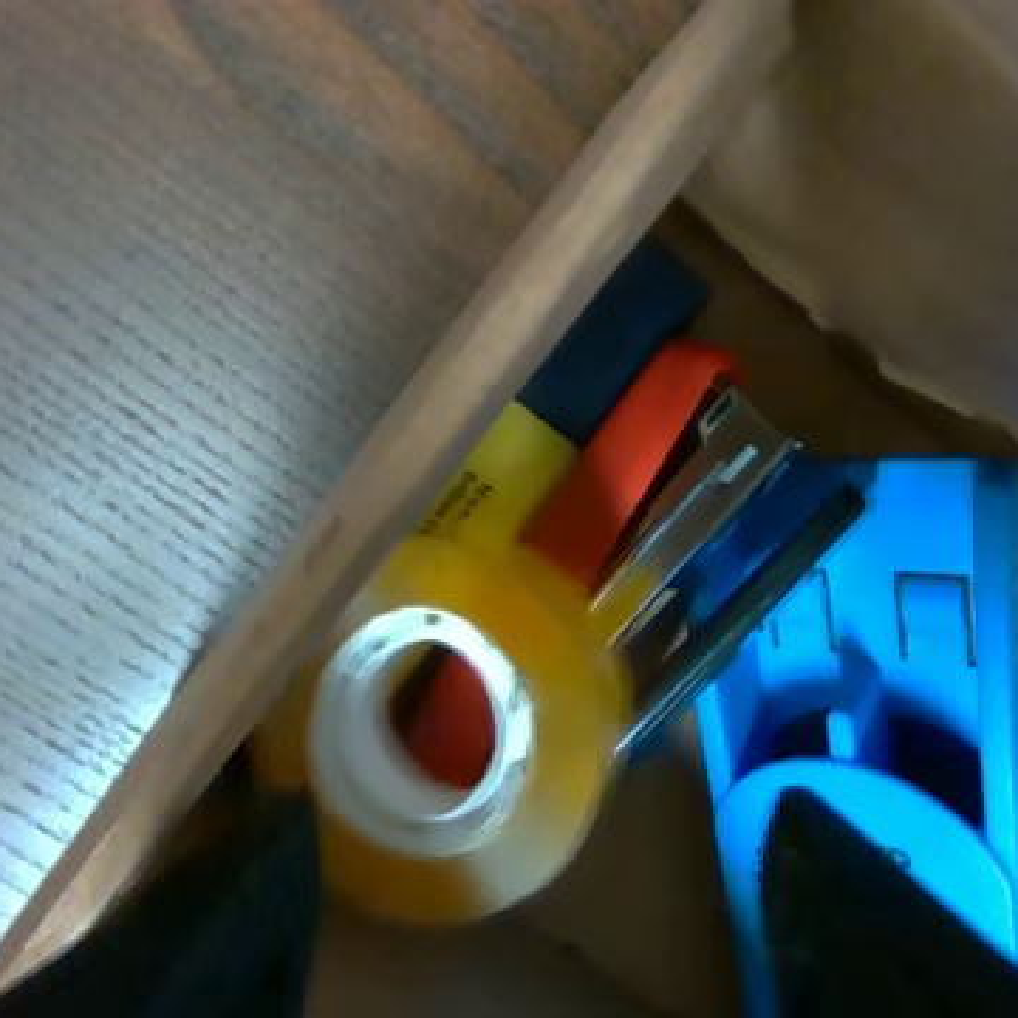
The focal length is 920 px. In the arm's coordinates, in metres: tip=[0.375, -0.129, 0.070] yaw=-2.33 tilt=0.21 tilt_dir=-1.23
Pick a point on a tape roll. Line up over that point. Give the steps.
Tape roll: pixel (442, 849)
Spot straight below the gripper: (497, 658)
Gap right in the picture ≈ -0.008 m
Gap up in the picture ≈ -0.030 m
Picture right, in the arm's axes = (cos(yaw), sin(yaw)) = (cos(-2.33), sin(-2.33)) = (-0.688, -0.725)
Picture up, in the arm's axes = (-sin(yaw), cos(yaw)) = (0.725, -0.688)
Move = gap right · picture right + gap up · picture up = -0.008 · (-0.688, -0.725) + (-0.030) · (0.725, -0.688) = (-0.016, 0.026) m
Target = tip + move = (0.375, -0.129) + (-0.016, 0.026) = (0.359, -0.103) m
Length of the move = √((-0.016)² + 0.026²) = 0.031 m
Lined up before the move (within 0.02 m)? 0.031 ≥ 0.02, so no
